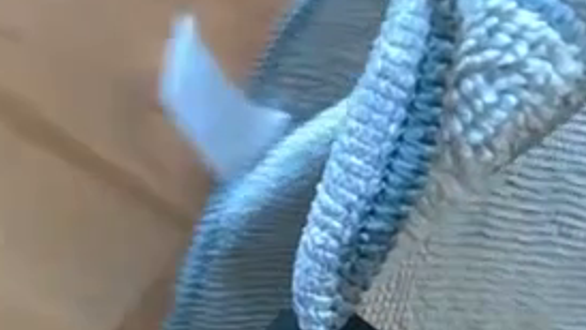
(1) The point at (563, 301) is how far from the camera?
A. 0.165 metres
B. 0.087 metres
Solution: A
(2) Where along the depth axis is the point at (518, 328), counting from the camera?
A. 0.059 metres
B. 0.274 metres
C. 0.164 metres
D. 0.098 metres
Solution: C
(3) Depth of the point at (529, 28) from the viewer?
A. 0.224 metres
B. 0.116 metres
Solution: B
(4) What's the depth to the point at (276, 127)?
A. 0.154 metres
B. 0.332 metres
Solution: A
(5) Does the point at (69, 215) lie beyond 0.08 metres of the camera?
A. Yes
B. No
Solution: A
